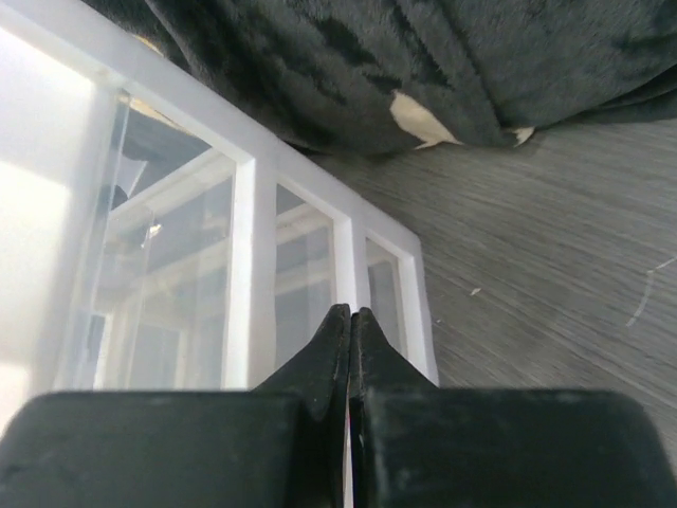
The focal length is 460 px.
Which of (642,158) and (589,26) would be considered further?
(642,158)

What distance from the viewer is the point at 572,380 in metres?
0.217

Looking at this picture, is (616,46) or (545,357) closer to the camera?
(616,46)

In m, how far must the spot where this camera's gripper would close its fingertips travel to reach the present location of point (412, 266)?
0.130

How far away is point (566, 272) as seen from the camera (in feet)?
0.769

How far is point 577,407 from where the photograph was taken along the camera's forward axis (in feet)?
0.106

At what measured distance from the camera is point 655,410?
193mm

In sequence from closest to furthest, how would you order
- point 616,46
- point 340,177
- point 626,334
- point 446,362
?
point 616,46
point 626,334
point 446,362
point 340,177

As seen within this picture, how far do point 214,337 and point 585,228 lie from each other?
7.60 inches

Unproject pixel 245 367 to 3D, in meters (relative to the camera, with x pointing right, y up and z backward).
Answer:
(-0.031, -0.038, -0.155)

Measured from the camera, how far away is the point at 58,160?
0.498 feet

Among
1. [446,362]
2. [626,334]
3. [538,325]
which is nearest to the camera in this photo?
[626,334]

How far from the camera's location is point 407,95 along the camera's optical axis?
0.230m

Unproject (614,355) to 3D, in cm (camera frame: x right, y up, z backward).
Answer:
(13.1, -4.8, -21.0)

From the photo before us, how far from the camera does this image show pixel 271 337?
167 mm

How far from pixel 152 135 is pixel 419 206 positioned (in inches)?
7.13

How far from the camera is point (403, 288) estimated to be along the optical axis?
266 millimetres

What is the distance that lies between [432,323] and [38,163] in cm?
20.8

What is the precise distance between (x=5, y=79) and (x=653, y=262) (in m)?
0.268

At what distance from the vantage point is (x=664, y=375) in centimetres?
19.5

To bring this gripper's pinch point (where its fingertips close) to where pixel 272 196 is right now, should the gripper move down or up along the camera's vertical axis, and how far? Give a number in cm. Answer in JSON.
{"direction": "up", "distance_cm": 4.4}

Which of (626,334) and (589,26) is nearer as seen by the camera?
(589,26)

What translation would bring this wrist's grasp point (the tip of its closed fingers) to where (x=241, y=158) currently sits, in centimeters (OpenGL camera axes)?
(-4.3, 5.9, -4.2)

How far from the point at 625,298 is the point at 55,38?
0.825 feet

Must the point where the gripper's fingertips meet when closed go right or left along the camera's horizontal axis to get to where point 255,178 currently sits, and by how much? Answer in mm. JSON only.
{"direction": "left", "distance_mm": 37}

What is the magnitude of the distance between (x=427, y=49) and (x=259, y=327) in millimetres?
132

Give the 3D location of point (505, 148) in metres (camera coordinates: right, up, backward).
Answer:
(0.103, 0.065, -0.279)
